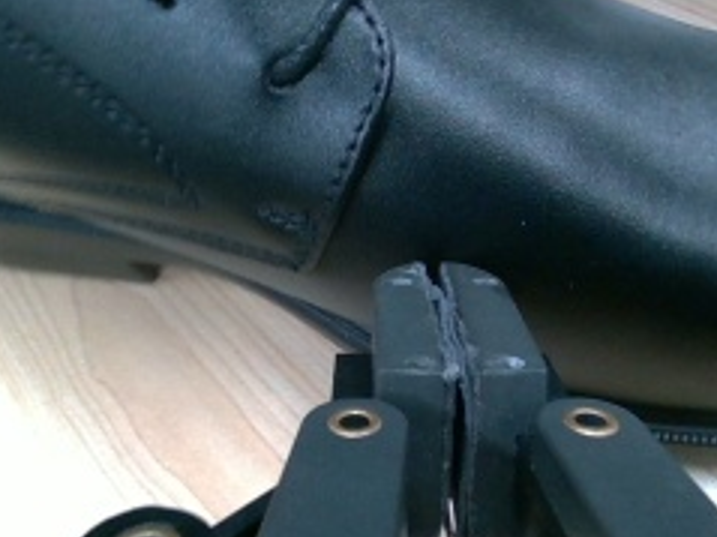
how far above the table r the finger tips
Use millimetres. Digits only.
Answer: 40
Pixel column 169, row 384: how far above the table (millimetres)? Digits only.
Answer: 0
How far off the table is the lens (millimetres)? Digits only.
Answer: 143
